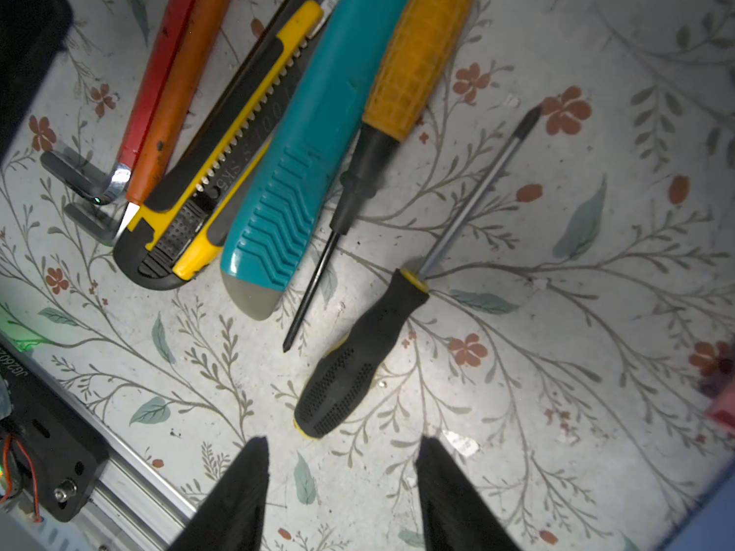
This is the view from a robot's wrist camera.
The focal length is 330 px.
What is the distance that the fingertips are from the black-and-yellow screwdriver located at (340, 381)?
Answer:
1.8 in from the fingertips.
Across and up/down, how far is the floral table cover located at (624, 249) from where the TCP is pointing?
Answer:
Shift 4.3 in right and 1.4 in up.
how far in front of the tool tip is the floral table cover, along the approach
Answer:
Close to 2.1 in.
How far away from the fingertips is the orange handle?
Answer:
6.8 in in a straight line.
